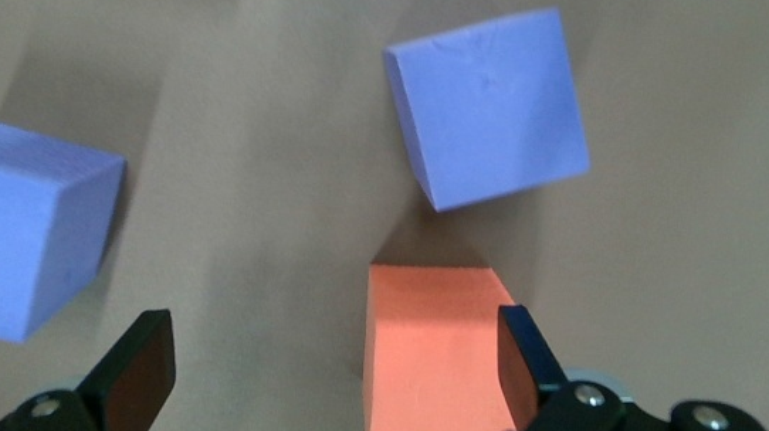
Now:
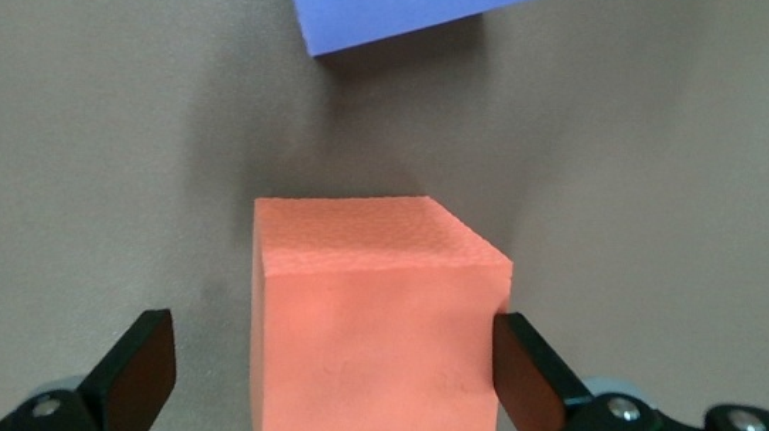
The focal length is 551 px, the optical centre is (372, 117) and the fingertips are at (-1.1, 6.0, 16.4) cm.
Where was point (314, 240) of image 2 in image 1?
[406, 303]
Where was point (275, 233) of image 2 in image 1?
[382, 296]
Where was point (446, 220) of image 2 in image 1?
[497, 292]
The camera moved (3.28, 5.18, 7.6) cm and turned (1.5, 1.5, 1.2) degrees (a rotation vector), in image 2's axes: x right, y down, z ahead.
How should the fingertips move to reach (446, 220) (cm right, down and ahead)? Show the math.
Match in image 1: (497, 292)
Lens distortion: small
Without the rotation = (497, 292) rotated by (-1.5, -1.5, -1.2) degrees = (487, 304)
Disparity in y = 304 - 220 = 84 px
Pixels from centre = 304 - 117 = 187 px
Depth = (focal length * move down - pixels from centre * move ahead) / disparity = (551 * 5.18 - 187 * 7.6) / 84 = (2854.18 - 1421.2) / 84 = 1432.98 / 84 = 17.1 cm
Right of the camera = (x - centre x) * depth / focal length = (446 - 372) * 17.1 / 551 = 2.3 cm
Down from the camera = (y - centre y) * depth / focal length = (220 - 117) * 17.1 / 551 = 3.2 cm
Offset = (right, down, depth) - fingertips = (2.3, 3.2, 17.1) - (-1.1, 6.0, 16.4) = (3.4, -2.8, 0.7) cm
Would closing now pinch that exact spot? no
